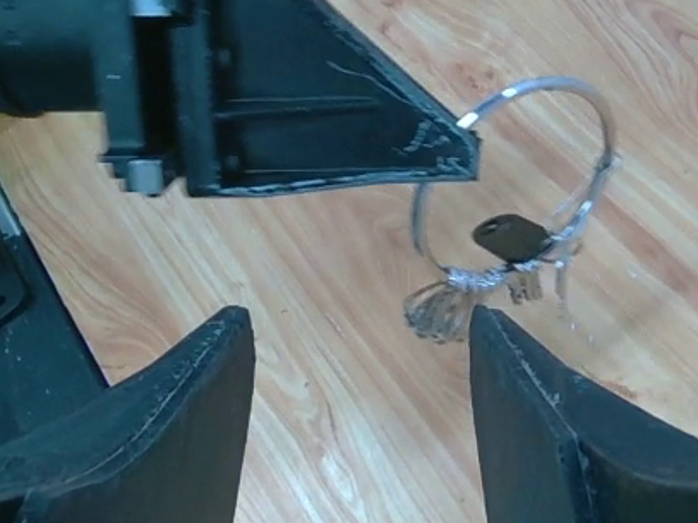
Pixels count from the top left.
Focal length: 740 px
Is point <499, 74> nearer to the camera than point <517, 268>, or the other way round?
point <517, 268>

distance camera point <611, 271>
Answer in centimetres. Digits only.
36.8

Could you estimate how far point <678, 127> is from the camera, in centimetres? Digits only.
39.0

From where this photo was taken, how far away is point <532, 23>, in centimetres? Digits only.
43.8

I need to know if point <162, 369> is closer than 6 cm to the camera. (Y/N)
N.

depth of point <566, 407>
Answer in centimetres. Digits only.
9.1

